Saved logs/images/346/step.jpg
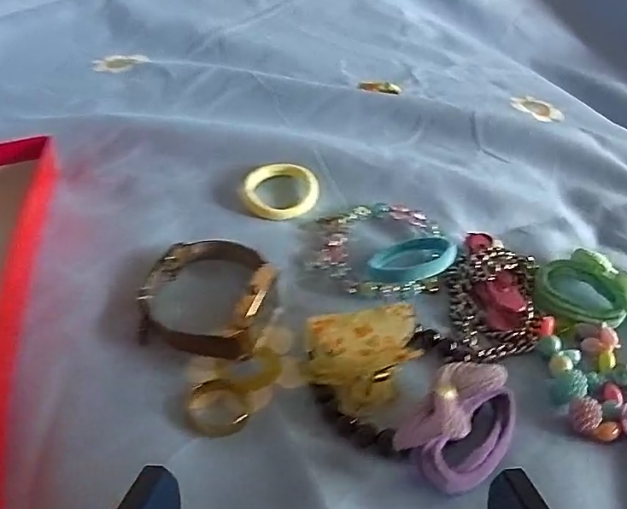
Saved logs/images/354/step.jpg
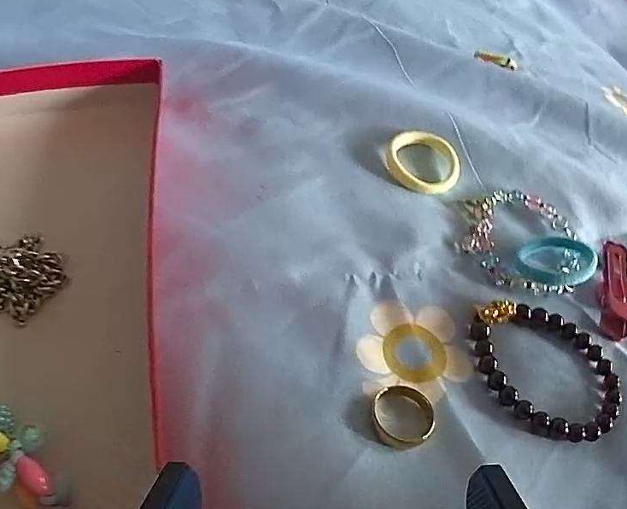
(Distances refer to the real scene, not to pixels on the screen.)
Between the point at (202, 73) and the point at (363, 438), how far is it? 20.6 cm
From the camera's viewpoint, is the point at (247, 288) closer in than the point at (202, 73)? yes
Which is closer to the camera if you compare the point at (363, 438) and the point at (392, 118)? the point at (363, 438)
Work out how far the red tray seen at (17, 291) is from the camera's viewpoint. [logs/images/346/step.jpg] 19.8 cm
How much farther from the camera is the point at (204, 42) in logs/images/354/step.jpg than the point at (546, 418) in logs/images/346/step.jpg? 10.4 cm
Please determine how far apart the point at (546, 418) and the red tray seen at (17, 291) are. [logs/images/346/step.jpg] 21.7 cm
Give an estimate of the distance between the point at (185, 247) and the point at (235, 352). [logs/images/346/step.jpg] 6.1 cm
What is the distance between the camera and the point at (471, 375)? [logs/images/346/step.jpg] 17.2 cm
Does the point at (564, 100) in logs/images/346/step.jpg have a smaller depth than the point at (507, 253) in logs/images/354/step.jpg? no
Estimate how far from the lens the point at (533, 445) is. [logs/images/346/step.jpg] 16.5 cm
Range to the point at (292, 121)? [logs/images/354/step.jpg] 26.2 cm
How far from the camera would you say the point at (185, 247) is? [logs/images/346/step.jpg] 23.3 cm
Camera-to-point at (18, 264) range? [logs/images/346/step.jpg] 20.2 cm
